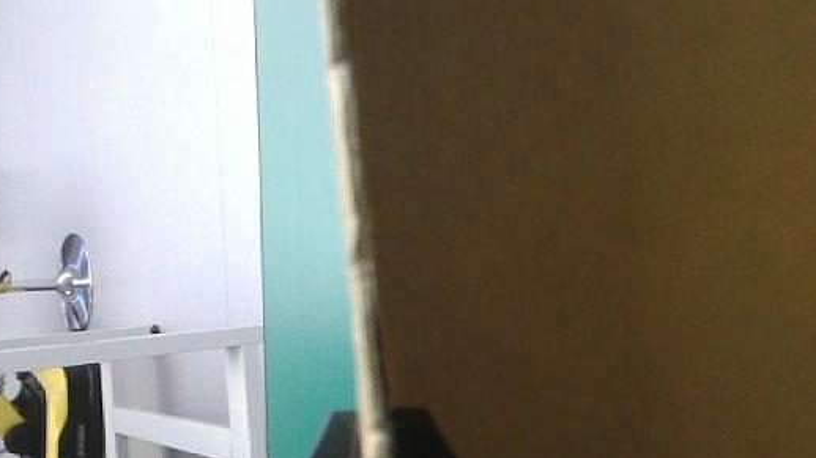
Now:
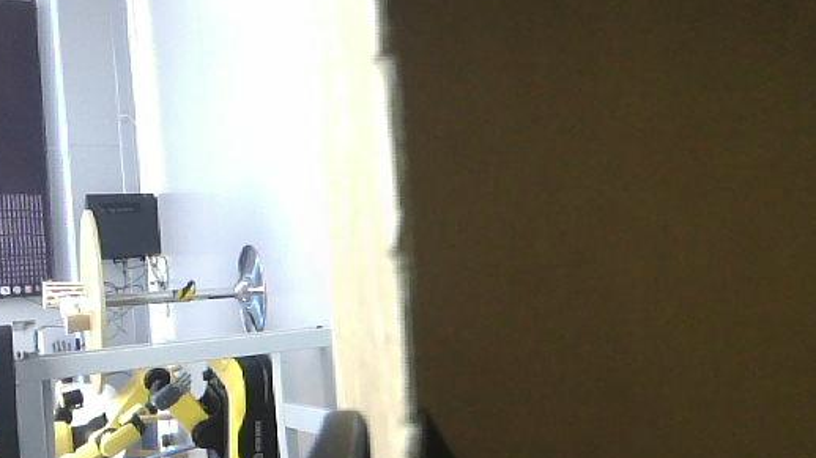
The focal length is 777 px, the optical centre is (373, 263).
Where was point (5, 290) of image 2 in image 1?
out of view
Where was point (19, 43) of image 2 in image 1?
out of view
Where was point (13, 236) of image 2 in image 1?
out of view
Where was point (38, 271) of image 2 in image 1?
out of view
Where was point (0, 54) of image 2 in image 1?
out of view
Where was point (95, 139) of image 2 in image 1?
out of view
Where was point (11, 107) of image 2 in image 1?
out of view
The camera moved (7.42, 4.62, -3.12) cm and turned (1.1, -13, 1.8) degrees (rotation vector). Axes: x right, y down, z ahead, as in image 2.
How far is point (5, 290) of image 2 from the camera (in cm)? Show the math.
Same point in image 1: out of view, so can't triangulate
Estimated depth ≈ 427.7 cm
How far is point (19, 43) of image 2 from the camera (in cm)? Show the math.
Same point in image 1: out of view, so can't triangulate
Estimated depth ≈ 443.3 cm
